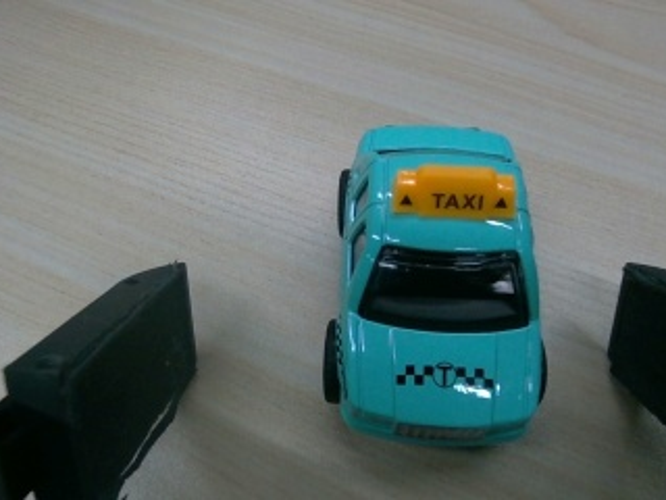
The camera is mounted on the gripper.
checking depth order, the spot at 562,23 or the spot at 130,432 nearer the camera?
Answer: The spot at 130,432.
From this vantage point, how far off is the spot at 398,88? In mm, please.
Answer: About 136 millimetres.
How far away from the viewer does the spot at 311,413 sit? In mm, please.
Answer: About 94 millimetres.
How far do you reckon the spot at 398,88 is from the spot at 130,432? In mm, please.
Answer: About 114 millimetres.
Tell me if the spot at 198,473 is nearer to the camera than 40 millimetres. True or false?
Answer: False.
